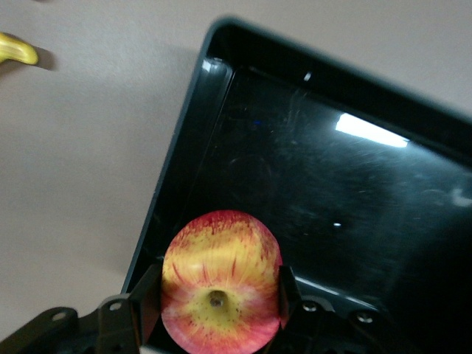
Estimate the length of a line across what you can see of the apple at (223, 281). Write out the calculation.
Physical size ≈ 5.6 cm
Endpoints: (161, 280), (277, 283)
Apparent size = √((277 - 161)² + (283 - 280)²) = 116 px
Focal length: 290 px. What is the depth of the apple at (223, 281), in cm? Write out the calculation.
Depth = focal length · physical size / apparent size = 290 · 5.6 / 116 = 14.0 cm
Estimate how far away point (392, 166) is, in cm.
27.2
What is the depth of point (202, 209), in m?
0.299
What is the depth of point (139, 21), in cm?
26.3
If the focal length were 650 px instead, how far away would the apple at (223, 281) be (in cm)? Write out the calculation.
Depth = focal length · physical size / apparent size = 650 · 5.6 / 116 = 31.4 cm
